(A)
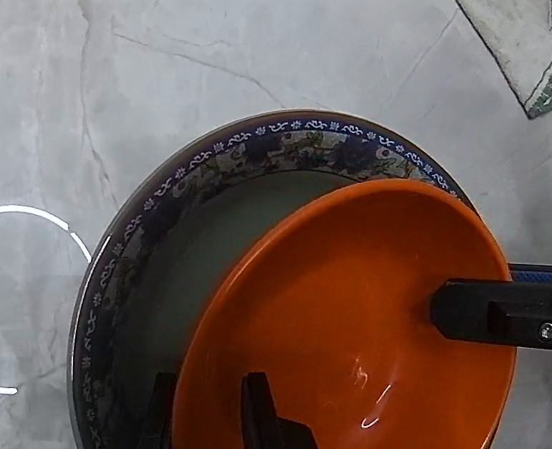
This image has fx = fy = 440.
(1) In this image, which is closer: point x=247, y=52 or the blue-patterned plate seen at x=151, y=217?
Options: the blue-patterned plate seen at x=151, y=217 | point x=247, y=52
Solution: the blue-patterned plate seen at x=151, y=217
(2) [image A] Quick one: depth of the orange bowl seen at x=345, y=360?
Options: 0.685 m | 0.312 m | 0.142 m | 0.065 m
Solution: 0.142 m
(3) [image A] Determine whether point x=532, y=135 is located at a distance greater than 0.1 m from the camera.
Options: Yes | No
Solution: Yes
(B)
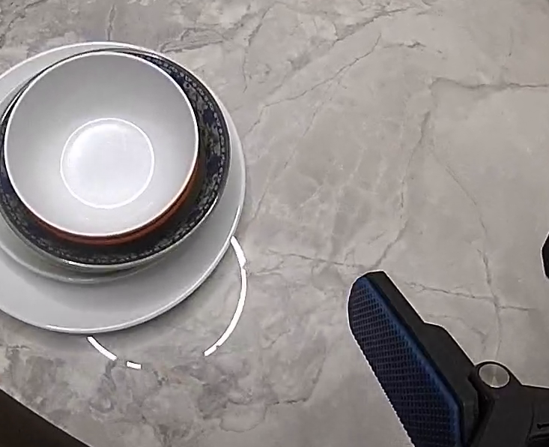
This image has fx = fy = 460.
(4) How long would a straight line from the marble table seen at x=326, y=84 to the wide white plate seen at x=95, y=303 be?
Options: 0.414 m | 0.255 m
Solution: 0.255 m
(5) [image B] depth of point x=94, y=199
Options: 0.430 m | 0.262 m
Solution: 0.262 m
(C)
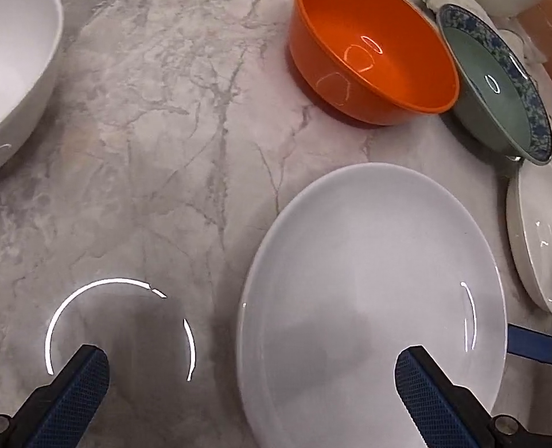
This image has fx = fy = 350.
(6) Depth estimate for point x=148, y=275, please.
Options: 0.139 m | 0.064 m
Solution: 0.139 m
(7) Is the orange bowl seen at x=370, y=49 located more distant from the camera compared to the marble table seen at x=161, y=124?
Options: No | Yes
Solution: Yes
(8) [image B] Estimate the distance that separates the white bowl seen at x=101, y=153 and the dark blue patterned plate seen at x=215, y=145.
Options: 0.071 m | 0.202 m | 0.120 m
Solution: 0.071 m
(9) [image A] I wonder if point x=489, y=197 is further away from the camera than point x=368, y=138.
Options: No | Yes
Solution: Yes
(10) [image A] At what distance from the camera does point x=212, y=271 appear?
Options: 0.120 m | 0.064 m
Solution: 0.120 m
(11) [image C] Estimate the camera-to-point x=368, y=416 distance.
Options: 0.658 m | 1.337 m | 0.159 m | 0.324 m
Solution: 0.159 m
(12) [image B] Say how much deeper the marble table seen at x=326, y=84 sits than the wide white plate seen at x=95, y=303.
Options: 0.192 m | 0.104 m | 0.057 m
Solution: 0.104 m
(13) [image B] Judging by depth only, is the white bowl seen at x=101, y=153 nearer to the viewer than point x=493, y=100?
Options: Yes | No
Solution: Yes
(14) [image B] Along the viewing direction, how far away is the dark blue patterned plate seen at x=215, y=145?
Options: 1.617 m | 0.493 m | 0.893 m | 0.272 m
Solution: 0.272 m
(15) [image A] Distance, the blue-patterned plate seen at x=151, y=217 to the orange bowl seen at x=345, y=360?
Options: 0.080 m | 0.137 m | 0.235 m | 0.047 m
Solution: 0.080 m
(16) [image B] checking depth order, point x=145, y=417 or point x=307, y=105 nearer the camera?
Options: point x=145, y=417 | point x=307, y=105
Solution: point x=145, y=417
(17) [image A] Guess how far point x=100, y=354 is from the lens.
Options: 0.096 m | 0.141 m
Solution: 0.096 m
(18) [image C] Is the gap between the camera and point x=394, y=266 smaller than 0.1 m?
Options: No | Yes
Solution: No
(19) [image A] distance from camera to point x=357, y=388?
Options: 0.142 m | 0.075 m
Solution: 0.142 m
